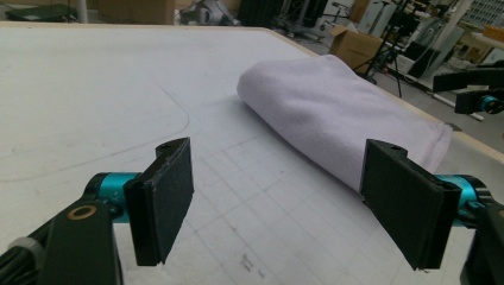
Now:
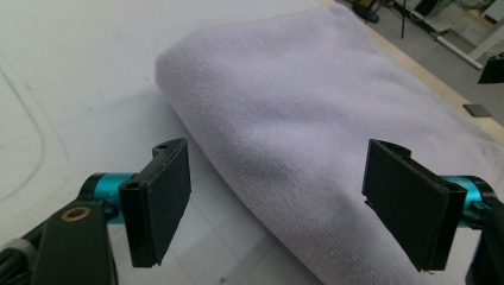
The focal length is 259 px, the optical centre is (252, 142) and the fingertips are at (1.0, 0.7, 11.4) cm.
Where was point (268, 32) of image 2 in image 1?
[292, 65]
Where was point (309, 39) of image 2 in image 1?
[314, 71]
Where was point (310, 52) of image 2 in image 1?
[316, 76]
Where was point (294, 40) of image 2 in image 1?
[306, 70]
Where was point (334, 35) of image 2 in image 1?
[329, 70]
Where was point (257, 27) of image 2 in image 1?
[287, 63]
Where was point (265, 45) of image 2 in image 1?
[292, 71]
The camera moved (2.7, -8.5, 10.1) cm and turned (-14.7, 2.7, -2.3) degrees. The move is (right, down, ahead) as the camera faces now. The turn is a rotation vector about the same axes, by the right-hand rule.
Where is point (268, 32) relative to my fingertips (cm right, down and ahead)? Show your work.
Match in image 1: (292, 65)
Lens distortion: small
Without the rotation = (292, 65) rotated by (14.7, -2.7, 2.3) degrees = (288, -13)
Shift in y = -13 - 32 = -45 px
Pixels from centre = -13 - 142 = -155 px
Depth = (focal length * move down - pixels from centre * move ahead) / shift = (259 * (-8.5) - (-155) * 10.1) / (-45) = (-2201.5 - (-1565.5)) / (-45) = -636 / (-45) = 14.1 cm
Right of the camera = (x - centre x) * depth / focal length = (268 - 252) * 14.1 / 259 = 0.9 cm
Down from the camera = (y - centre y) * depth / focal length = (32 - 142) * 14.1 / 259 = -6.0 cm
From the fingertips = (right, down, depth) - fingertips = (0.9, -6.0, 14.1) - (1.0, 0.7, 11.4) = (-0.1, -6.7, 2.7) cm
Between the fingers? no
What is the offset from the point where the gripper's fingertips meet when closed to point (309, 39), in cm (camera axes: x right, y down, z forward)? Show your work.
Match in image 1: (314, 71)
Lens distortion: small
Without the rotation = (314, 71) rotated by (14.7, -2.7, 2.3) degrees = (312, -4)
Shift in y = -4 - 39 = -43 px
Pixels from centre = -4 - 142 = -146 px
Depth = (focal length * move down - pixels from centre * move ahead) / shift = (259 * (-8.5) - (-146) * 10.1) / (-43) = (-2201.5 - (-1474.6)) / (-43) = -726.9 / (-43) = 16.9 cm
Right of the camera = (x - centre x) * depth / focal length = (309 - 252) * 16.9 / 259 = 3.7 cm
Down from the camera = (y - centre y) * depth / focal length = (39 - 142) * 16.9 / 259 = -6.7 cm
From the fingertips = (right, down, depth) - fingertips = (3.7, -6.7, 16.9) - (1.0, 0.7, 11.4) = (2.7, -7.4, 5.5) cm
Between the fingers? no
